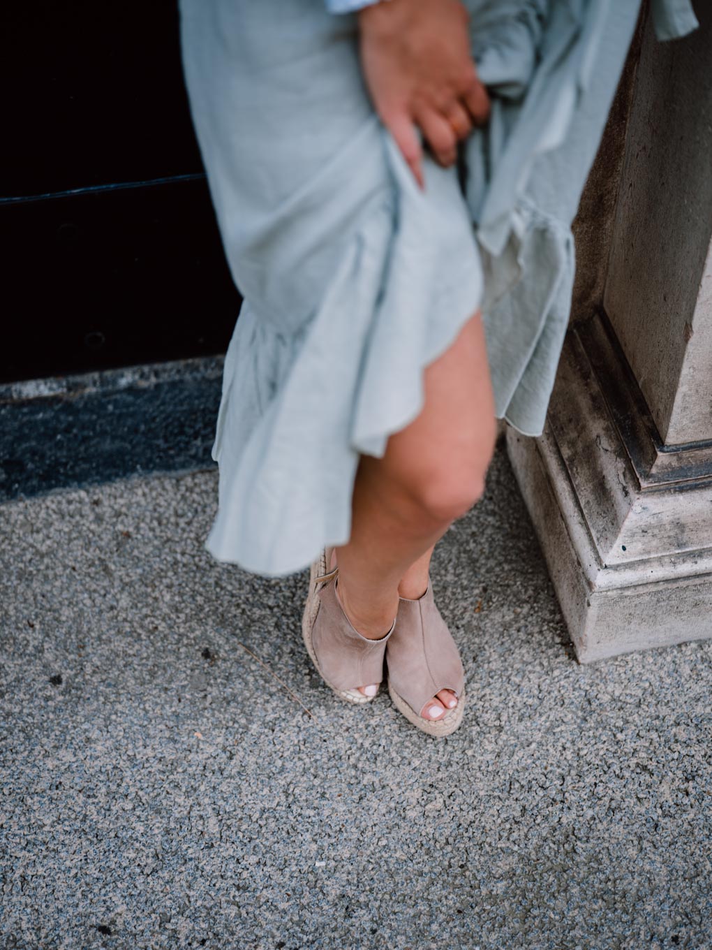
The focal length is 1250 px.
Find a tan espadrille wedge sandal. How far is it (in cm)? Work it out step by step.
Pixel: (424, 663)
Endpoints: (429, 578), (435, 733)
Apparent size = √((435 - 429)² + (733 - 578)²) = 155 px
Physical size ≈ 17.1 cm
Distance from the camera = focal length × physical size / apparent size = 1250 × 17.1 / 155 = 137.9 cm
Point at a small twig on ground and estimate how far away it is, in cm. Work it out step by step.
Pixel: (276, 677)
Endpoints: (239, 640), (313, 717)
Apparent size = √((313 - 239)² + (717 - 640)²) = 107 px
Physical size ≈ 11.9 cm
Distance from the camera = focal length × physical size / apparent size = 1250 × 11.9 / 107 = 139.0 cm
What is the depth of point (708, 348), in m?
1.223
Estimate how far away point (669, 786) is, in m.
1.305
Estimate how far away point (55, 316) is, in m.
1.558
